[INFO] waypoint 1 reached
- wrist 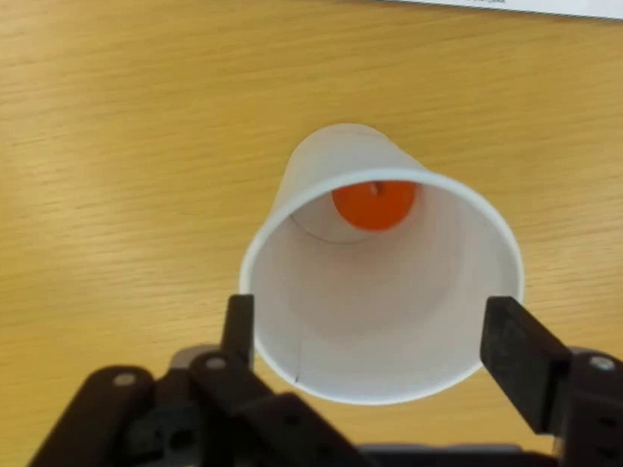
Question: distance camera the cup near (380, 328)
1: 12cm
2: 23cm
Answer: 2

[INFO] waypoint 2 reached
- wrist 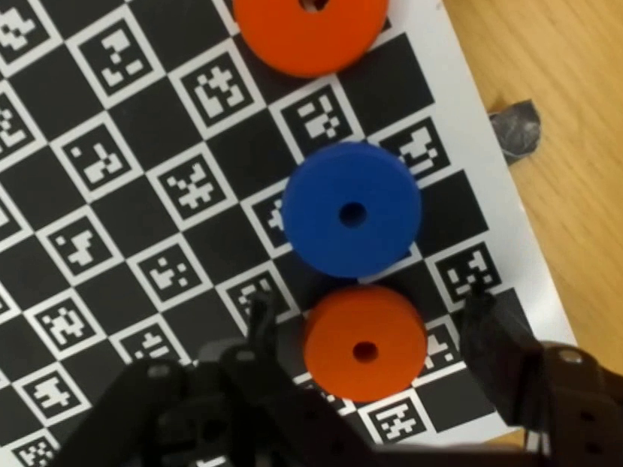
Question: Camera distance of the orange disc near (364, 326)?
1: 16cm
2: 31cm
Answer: 1

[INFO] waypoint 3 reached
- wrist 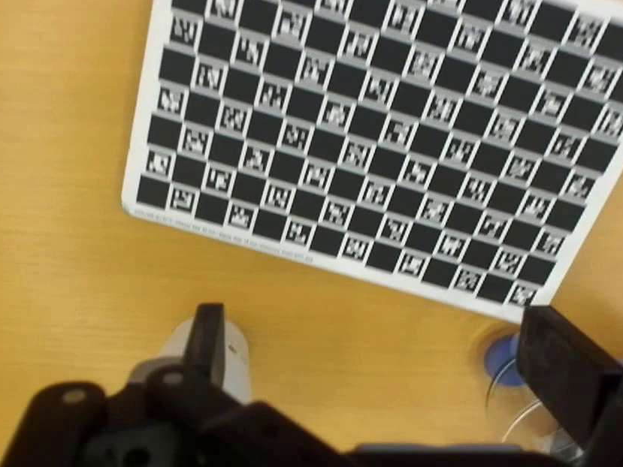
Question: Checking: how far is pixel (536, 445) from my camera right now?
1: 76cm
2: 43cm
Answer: 2

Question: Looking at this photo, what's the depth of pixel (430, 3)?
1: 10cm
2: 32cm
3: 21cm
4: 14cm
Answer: 2

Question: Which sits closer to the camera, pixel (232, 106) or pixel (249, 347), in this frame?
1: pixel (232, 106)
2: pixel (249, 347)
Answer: 1

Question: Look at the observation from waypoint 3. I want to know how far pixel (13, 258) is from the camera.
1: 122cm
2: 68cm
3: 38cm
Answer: 3

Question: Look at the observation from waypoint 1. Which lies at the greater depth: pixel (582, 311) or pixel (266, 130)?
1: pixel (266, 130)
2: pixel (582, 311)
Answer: 2

